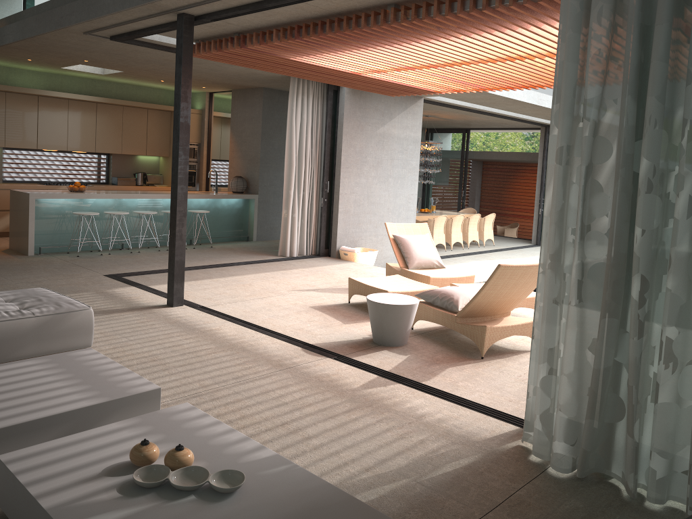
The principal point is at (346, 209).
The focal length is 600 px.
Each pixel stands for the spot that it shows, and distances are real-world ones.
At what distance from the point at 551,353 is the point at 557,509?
2.49ft

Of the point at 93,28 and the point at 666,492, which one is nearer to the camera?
the point at 666,492

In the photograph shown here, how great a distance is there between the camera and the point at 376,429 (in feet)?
11.5

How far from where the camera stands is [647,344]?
2864mm

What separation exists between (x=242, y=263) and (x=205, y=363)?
4.50 meters

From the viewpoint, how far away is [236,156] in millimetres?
11959

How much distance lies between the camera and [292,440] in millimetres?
3308

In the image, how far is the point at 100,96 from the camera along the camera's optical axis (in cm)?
1179

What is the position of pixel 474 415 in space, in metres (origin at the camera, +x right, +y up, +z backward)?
(0.81, -1.31, -3.78)

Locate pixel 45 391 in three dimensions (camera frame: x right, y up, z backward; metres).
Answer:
(-1.59, -0.97, -3.16)

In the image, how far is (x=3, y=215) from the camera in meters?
10.1

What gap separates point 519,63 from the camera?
6.53m

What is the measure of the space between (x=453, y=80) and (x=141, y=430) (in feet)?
20.9

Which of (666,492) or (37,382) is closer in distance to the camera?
(666,492)

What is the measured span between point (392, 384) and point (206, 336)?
1.79 m

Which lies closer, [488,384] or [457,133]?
[488,384]

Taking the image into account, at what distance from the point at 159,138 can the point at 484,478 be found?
1078cm

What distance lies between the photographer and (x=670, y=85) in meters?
2.78

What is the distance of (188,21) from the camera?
19.5 ft

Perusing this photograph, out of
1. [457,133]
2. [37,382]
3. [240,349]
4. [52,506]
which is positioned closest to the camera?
[52,506]

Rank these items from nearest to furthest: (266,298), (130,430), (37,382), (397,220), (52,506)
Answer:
(52,506) < (130,430) < (37,382) < (266,298) < (397,220)

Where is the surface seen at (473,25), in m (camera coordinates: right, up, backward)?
(1.07, 1.54, -5.00)

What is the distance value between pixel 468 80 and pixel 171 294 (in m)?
4.73
